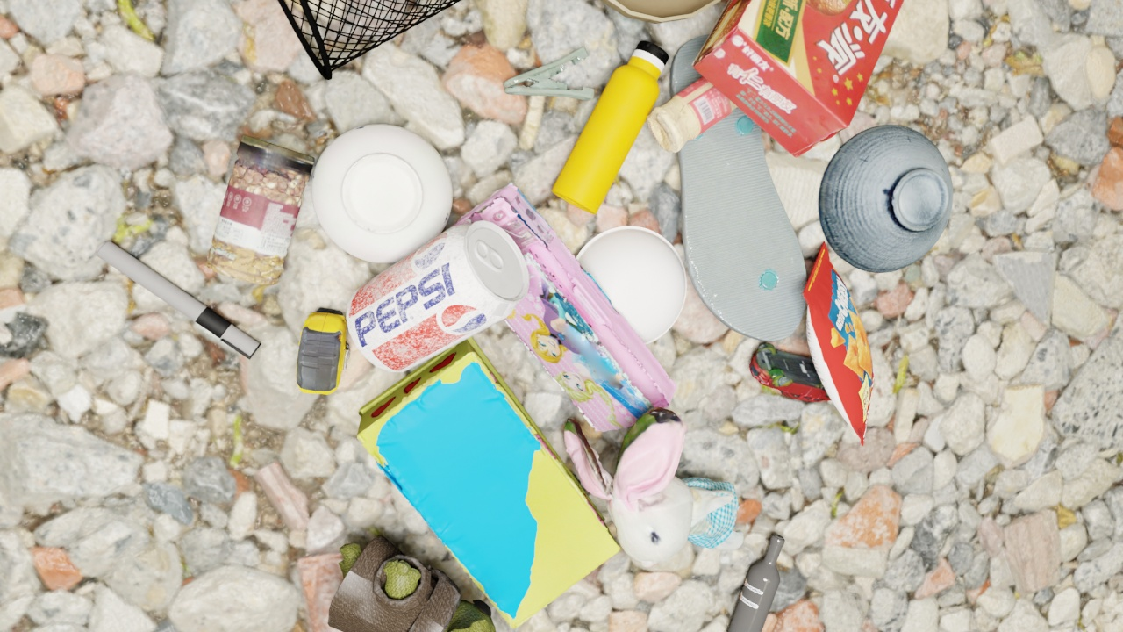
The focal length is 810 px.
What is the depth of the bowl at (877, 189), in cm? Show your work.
Opposite edges: (885, 125), (885, 272)
Actual size ≈ 13.3 cm
Size in the image = 272 − 125 = 147 px
Distance from the camera = focal length × actual size / size in the image = 810 × 13.3 / 147 = 73.3 cm
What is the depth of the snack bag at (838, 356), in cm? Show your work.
Opposite edges: (822, 244), (862, 443)
Actual size ≈ 17.9 cm
Size in the image = √((862 − 822)² + (443 − 244)²) = 203 px
Distance from the camera = focal length × actual size / size in the image = 810 × 17.9 / 203 = 71.4 cm
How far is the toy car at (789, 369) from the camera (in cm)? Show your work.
Opposite edges: (749, 368), (827, 394)
Actual size ≈ 7.5 cm
Size in the image = √((827 − 749)² + (394 − 368)²) = 82 px
Distance from the camera = focal length × actual size / size in the image = 810 × 7.5 / 82 = 74.1 cm
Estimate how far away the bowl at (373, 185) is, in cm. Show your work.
Opposite edges: (311, 195), (453, 195)
Actual size ≈ 11.2 cm
Size in the image = 453 − 311 = 142 px
Distance from the camera = focal length × actual size / size in the image = 810 × 11.2 / 142 = 63.9 cm
